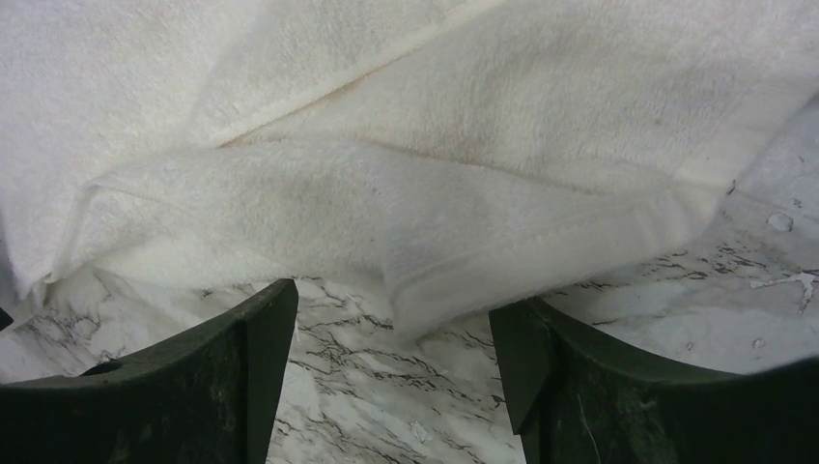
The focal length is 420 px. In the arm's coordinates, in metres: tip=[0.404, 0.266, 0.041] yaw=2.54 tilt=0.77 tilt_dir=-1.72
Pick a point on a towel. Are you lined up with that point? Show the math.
Towel: at (447, 154)
Where the gripper would land, going straight down: (418, 268)
Offset right in the image ~ 0.017 m
Offset up in the image ~ 0.047 m
Image right, in the arm's axes = (cos(yaw), sin(yaw)) = (cos(2.54), sin(2.54)) = (-0.824, 0.566)
Image up, in the arm's axes = (-sin(yaw), cos(yaw)) = (-0.566, -0.824)
Move = offset right * image right + offset up * image up = 0.017 * (-0.824, 0.566) + 0.047 * (-0.566, -0.824) = (-0.041, -0.029) m
Target = tip + move = (0.404, 0.266) + (-0.041, -0.029) = (0.363, 0.237) m
Distance to move = sqrt((-0.041)**2 + (-0.029)**2) = 0.050 m
Lined up (within 0.02 m)? 0.050 >= 0.02, so no
